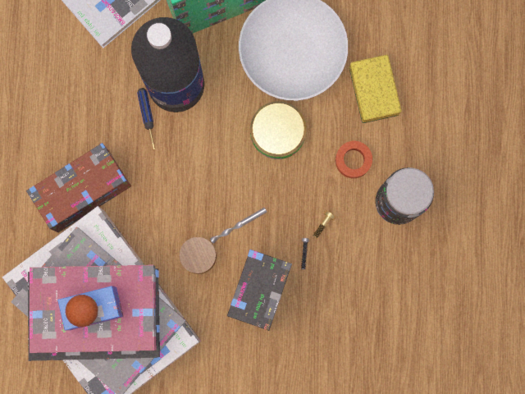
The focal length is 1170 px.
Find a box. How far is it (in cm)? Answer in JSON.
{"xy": [79, 188], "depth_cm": 170.5}
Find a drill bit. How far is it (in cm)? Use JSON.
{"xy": [240, 224], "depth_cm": 176.9}
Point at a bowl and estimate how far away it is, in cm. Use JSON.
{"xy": [293, 48], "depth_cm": 180.1}
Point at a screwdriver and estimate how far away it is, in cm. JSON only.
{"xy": [146, 112], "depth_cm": 177.9}
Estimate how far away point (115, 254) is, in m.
1.69
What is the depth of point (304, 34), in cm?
180.4
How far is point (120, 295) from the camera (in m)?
1.61
